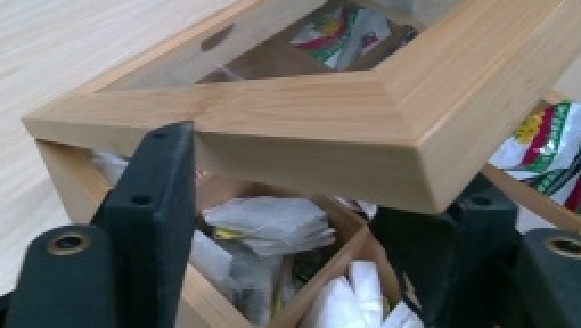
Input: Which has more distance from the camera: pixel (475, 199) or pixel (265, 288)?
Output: pixel (265, 288)
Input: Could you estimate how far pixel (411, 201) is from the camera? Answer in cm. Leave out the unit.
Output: 8.0
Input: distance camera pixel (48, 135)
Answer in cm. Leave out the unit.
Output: 22.3
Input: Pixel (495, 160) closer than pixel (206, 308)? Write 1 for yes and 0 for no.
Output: 0
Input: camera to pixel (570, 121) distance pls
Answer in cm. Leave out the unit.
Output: 26.8
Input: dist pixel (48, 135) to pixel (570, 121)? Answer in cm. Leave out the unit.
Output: 26.3
